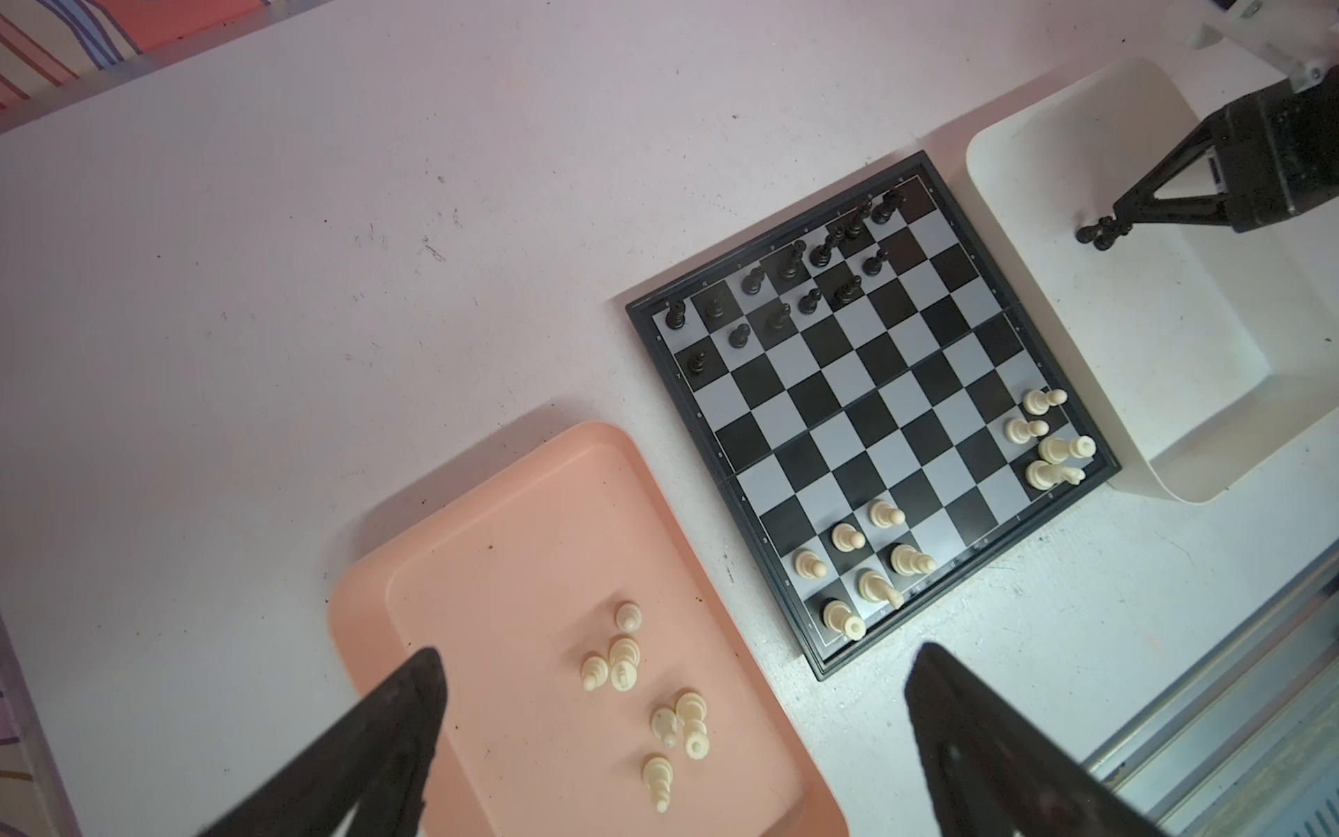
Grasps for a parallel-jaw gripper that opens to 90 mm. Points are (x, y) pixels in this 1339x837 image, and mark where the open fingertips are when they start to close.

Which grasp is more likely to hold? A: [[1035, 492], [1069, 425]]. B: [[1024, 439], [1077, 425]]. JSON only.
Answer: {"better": "A", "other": "blocked"}

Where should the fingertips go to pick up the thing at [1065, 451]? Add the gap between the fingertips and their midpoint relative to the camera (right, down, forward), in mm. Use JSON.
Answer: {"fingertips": [[1036, 502], [1071, 419]], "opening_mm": 60, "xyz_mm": [250, 29, 306]}

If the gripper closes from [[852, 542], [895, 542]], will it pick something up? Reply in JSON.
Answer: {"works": false, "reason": "misses"}

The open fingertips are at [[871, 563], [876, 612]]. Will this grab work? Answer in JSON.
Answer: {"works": true}

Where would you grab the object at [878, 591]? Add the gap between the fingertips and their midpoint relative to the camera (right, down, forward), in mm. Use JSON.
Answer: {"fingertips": [[854, 590], [898, 586]], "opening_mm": 28, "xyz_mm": [124, 99, 285]}

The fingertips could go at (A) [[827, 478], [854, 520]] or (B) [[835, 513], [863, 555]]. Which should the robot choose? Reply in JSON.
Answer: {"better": "B", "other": "misses"}

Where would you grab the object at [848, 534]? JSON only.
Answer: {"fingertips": [[819, 537], [870, 539]]}

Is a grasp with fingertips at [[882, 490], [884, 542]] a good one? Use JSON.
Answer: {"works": true}

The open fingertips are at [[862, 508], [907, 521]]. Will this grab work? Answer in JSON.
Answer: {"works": true}

